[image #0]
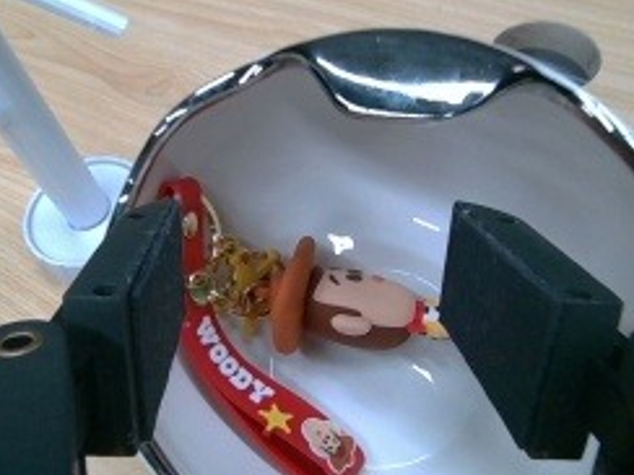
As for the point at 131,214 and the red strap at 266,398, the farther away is the red strap at 266,398.
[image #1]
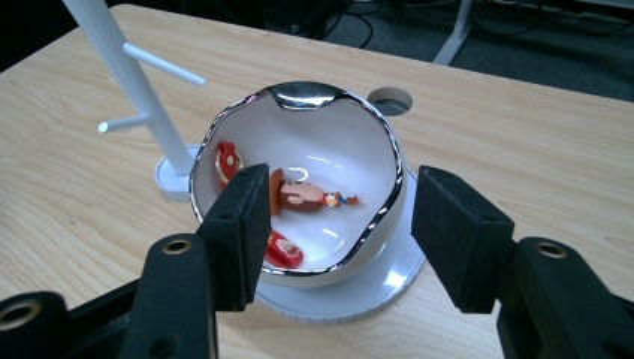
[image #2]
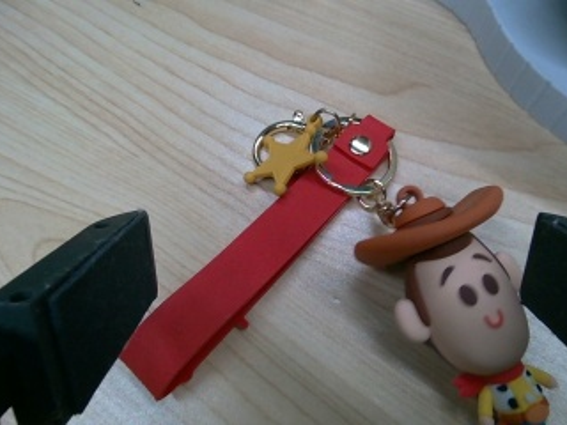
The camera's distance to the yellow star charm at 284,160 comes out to 128 mm.
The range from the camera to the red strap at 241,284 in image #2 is 109 mm.
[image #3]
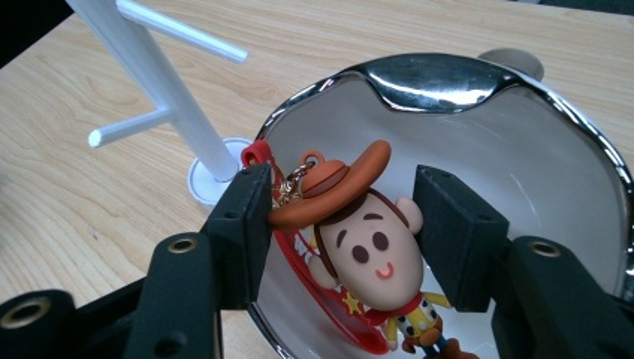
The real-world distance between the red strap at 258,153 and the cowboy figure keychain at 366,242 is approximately 44 mm.
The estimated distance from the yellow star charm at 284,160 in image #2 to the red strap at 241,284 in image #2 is 44 mm.
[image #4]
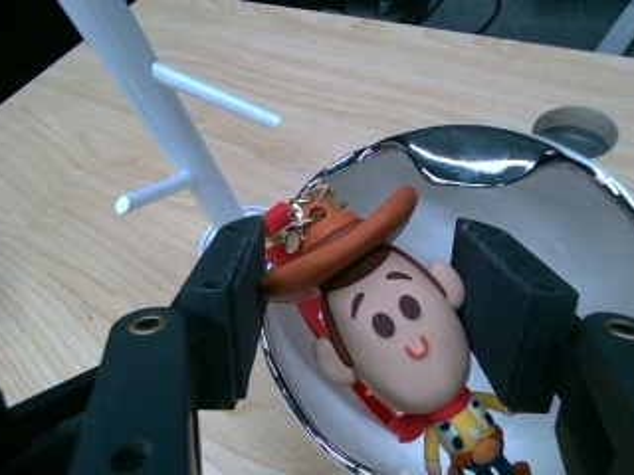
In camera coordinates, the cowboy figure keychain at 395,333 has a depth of 86 mm.
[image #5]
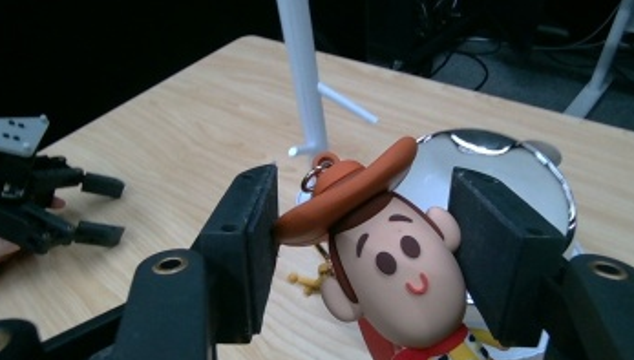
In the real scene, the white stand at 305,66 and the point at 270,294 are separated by 187 mm, point to point.
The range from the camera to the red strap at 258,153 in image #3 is 103 mm.
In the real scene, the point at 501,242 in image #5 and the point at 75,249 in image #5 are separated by 439 mm, point to point.
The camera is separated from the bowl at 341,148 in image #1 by 250 mm.
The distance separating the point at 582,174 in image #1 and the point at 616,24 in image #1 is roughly 1804 mm.
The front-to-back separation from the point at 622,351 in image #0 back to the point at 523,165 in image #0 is 76 mm.
